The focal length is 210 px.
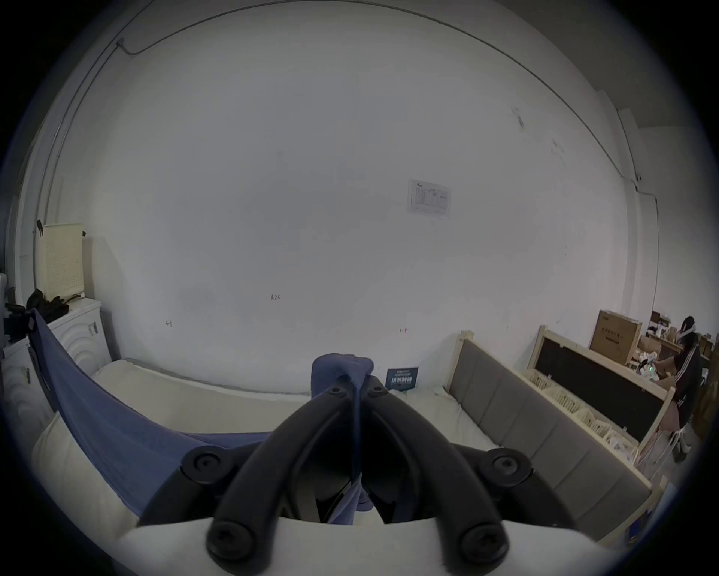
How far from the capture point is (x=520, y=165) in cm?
91.3

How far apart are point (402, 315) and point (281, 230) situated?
0.67 metres

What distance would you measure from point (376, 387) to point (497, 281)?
1.23 m

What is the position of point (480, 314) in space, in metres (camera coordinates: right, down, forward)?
(0.675, 0.146, 1.060)

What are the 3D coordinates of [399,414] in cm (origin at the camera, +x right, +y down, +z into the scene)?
(1.5, 4.9, 7.1)

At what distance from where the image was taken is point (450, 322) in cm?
103.7

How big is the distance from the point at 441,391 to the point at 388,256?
754mm

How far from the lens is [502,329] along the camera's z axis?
1114 mm

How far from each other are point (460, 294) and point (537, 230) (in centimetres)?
73.7

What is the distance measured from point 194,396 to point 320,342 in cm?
67.2

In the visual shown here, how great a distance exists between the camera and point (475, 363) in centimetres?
84.8

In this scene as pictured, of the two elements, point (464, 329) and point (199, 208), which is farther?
point (464, 329)

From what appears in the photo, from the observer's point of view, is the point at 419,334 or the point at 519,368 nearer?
the point at 419,334

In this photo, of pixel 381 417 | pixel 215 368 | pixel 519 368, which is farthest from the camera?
pixel 519 368

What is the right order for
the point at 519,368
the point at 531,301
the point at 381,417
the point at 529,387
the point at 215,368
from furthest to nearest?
1. the point at 519,368
2. the point at 531,301
3. the point at 215,368
4. the point at 529,387
5. the point at 381,417

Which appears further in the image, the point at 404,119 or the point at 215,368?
the point at 215,368

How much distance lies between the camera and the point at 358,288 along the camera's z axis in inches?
37.01

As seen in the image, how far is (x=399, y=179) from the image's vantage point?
2.851 feet

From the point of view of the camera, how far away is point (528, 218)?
99.3 centimetres

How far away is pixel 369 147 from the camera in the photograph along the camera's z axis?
82.3cm

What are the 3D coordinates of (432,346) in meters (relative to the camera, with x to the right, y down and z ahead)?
(0.382, 0.304, 1.047)

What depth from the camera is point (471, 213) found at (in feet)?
3.10

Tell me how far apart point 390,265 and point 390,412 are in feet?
2.92
